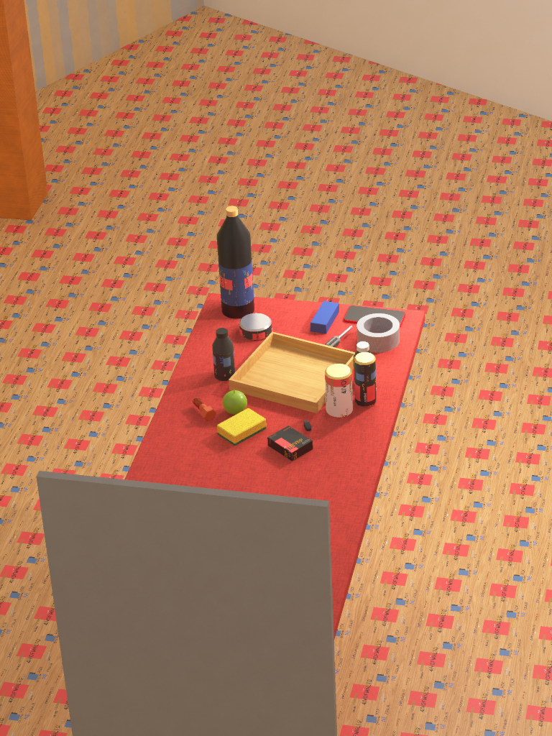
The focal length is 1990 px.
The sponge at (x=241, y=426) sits 4.82 meters from the camera.
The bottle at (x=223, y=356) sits 4.99 meters from the camera.
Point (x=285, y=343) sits 5.15 meters from the camera.
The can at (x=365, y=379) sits 4.87 meters from the camera.
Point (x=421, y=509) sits 5.81 meters from the camera.
